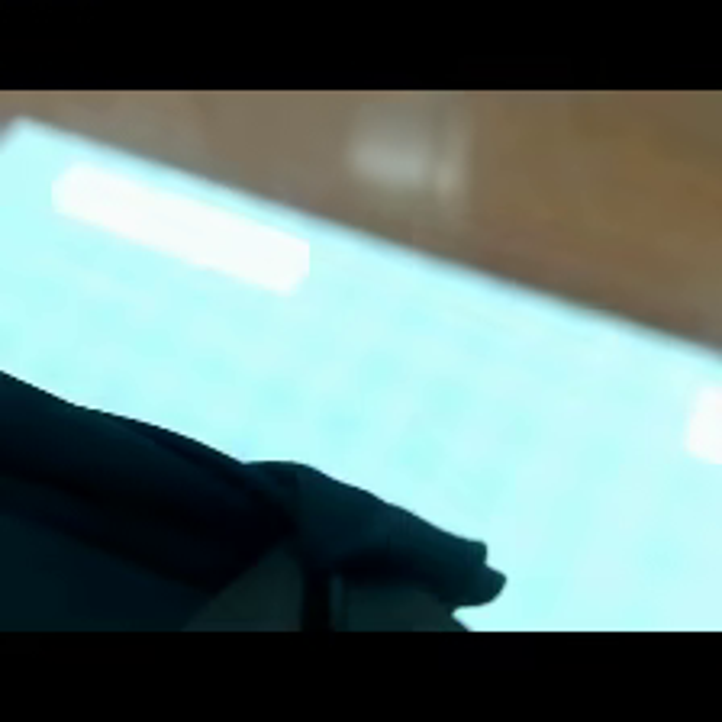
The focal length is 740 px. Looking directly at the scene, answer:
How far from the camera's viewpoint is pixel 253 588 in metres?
0.149
